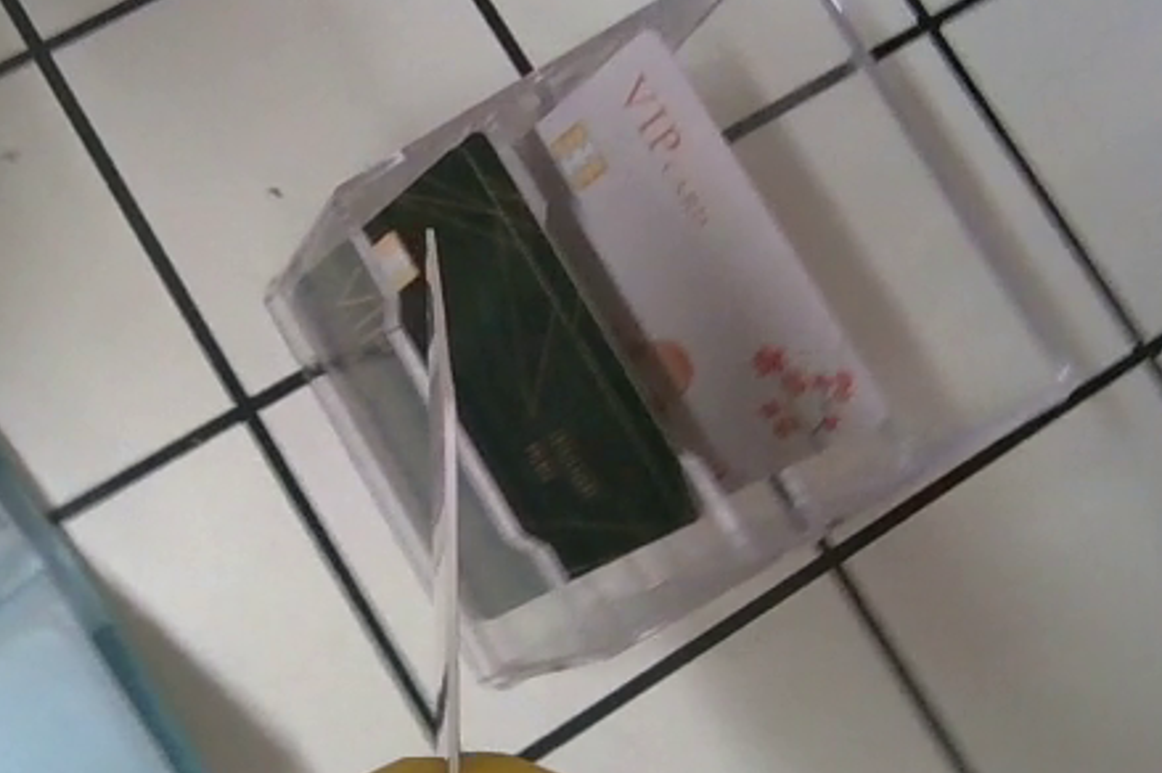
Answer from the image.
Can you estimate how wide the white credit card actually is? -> about 3.3 cm
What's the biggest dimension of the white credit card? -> about 8.5 cm
